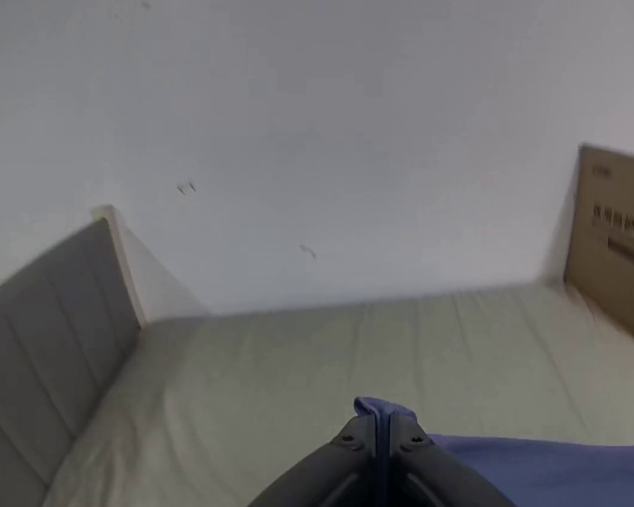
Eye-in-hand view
> If I'm looking through this camera, how far away is the point at <561, 308> (centimetres)? Just the number.
89.5
> What's the range from the camera to the point at <147, 156> (centimetres)? Just the number.
90.0
> Tell me by how much the point at <540, 249> is farther from the camera than the point at <525, 1>. Measure in centimetres. Just the number.
28.1
> I'd like the distance from the camera to the point at <574, 71>. Measure in centimetres. Just the number.
77.5
> Determine whether the point at <281, 332> is located at a distance greater than 40cm from the camera. Answer yes or no.
yes
> Estimate the real-world distance between the point at <147, 156> and the point at <561, 308>. Measure in centimetres. Just the number.
135.1
> Quick one: depth of the point at <558, 80> (centimetres)? Just the number.
79.2
> Please compute the straight-line distance between the point at <558, 80> and the point at <281, 332>. Measure in centimetres. Just the number.
114.1
